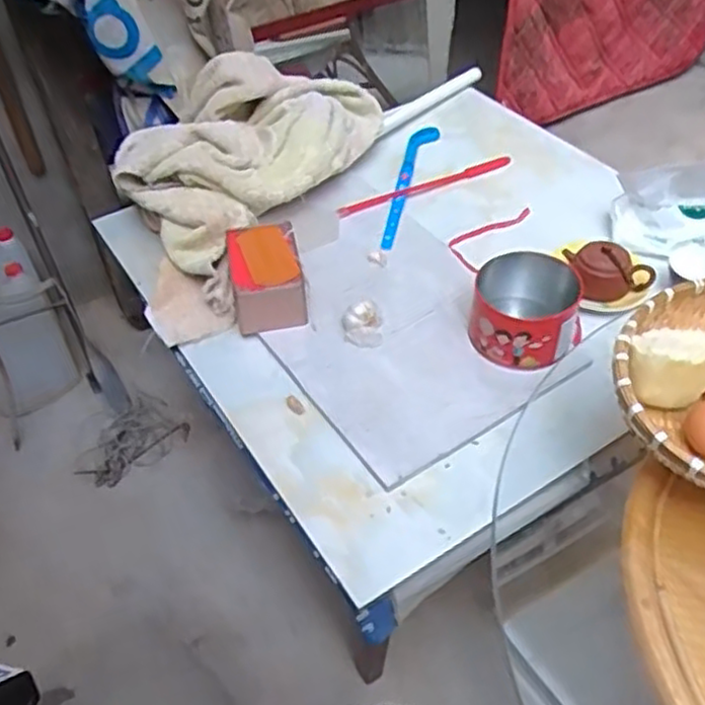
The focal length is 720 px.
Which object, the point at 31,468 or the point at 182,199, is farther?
the point at 31,468

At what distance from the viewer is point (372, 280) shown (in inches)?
41.09

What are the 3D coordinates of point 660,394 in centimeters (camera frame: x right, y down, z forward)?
(29.0, 3.9, 68.5)

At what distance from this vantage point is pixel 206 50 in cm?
125.5

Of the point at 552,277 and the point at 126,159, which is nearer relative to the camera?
the point at 552,277

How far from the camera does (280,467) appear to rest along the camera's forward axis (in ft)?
2.729

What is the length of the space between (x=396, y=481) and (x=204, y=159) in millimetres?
591

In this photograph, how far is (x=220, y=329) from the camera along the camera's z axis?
1.003 metres

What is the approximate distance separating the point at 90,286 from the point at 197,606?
2.531ft

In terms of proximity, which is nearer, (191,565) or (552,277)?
(552,277)

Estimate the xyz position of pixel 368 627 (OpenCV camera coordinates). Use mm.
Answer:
(17, 300, 792)

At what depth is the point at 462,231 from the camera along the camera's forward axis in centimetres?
112.8

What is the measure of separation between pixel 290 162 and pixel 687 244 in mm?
611

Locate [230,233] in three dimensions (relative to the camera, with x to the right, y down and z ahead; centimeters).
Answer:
(-17.2, -16.8, 100.4)

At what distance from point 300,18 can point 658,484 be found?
4.112 feet

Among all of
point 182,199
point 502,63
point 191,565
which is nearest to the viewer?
point 182,199

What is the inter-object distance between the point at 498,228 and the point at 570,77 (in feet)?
3.870

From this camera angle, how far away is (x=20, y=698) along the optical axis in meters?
0.327

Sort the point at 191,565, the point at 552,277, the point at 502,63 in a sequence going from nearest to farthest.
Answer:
the point at 552,277
the point at 191,565
the point at 502,63

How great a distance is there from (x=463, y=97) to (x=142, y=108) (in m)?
0.625

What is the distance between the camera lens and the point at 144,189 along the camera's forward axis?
3.495 feet

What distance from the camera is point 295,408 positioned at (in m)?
0.897

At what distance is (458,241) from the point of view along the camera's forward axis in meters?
1.122
